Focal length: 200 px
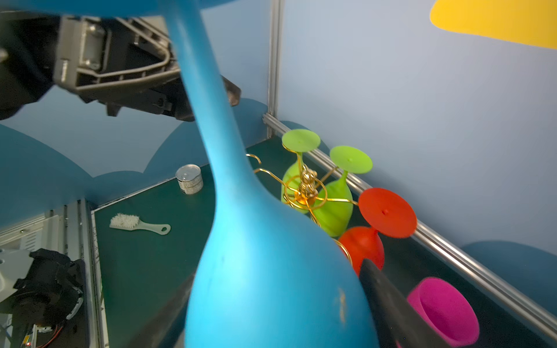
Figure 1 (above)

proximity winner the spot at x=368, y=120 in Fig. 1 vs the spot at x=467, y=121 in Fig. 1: spot at x=467, y=121 in Fig. 1
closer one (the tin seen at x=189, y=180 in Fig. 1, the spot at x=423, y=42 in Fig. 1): spot at x=423, y=42 in Fig. 1
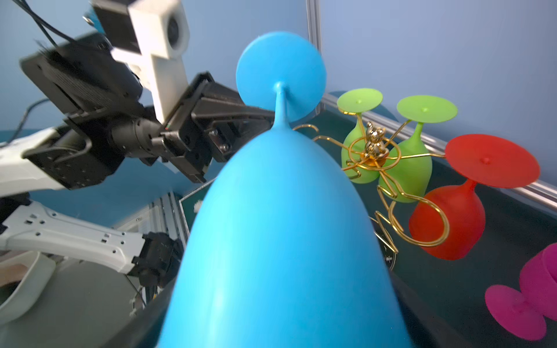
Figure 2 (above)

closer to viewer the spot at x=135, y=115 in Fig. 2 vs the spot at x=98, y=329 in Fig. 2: spot at x=135, y=115 in Fig. 2
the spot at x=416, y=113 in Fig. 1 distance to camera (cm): 48.2
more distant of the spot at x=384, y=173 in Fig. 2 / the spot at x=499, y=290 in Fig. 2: spot at x=499, y=290 in Fig. 2
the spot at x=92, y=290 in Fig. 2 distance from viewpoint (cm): 53.9
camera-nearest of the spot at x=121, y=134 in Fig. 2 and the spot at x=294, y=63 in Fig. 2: spot at x=294, y=63 in Fig. 2
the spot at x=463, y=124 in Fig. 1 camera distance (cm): 42.1
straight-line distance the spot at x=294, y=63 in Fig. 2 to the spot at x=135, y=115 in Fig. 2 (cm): 17.0
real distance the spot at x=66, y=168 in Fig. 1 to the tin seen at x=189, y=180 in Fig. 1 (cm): 33.1
